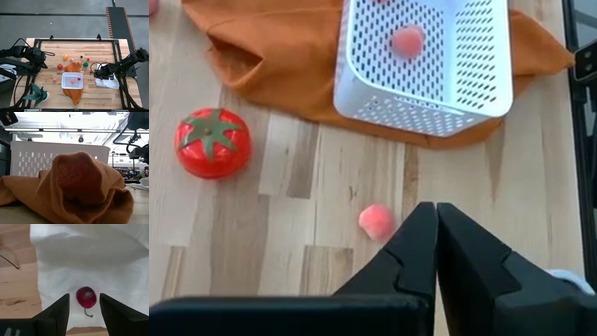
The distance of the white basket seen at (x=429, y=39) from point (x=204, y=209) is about 28.1 centimetres.
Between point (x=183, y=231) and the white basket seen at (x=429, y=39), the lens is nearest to point (x=183, y=231).
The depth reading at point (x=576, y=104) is 46.5 centimetres.
